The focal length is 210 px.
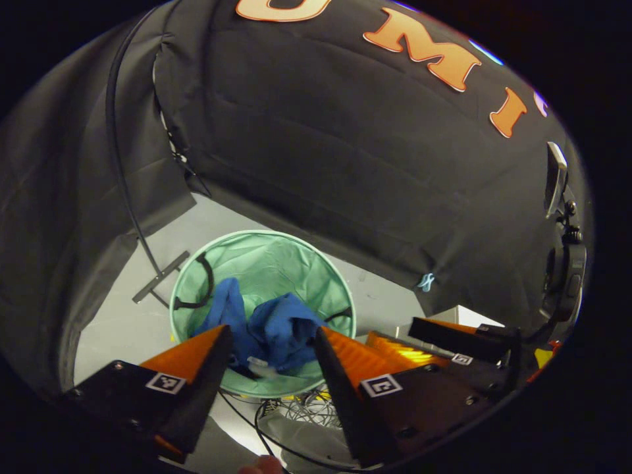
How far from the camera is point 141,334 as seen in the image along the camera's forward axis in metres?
0.433

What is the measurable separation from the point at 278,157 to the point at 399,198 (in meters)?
0.485

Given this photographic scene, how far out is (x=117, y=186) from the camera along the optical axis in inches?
17.44

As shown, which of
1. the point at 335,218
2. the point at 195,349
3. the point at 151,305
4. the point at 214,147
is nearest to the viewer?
the point at 195,349

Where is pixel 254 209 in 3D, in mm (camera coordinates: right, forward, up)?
(-260, 862, 134)

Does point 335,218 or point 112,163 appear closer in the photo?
point 112,163

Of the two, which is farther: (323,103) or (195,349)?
(323,103)

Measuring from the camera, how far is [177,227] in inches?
27.83

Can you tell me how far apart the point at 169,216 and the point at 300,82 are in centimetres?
74.9

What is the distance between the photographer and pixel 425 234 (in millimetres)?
882

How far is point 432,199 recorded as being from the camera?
2.430 ft

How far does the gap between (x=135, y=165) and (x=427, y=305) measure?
1.592 metres

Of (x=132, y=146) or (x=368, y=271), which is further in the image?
(x=368, y=271)

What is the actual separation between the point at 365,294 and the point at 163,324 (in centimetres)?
89.5

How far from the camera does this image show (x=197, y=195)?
2.733ft

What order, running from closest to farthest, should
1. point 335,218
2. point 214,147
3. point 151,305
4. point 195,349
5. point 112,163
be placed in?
point 195,349 → point 112,163 → point 151,305 → point 214,147 → point 335,218

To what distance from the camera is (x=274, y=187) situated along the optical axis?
31.33 inches

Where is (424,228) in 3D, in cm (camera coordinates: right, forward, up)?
(49.4, 85.8, 4.5)

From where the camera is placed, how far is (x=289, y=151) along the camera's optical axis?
2.195 ft

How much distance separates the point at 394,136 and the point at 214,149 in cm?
64.8

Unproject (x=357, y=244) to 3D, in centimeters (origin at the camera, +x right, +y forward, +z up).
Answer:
(19.9, 99.7, -4.0)

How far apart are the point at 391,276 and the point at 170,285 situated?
1.054m

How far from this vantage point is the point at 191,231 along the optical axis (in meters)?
0.724
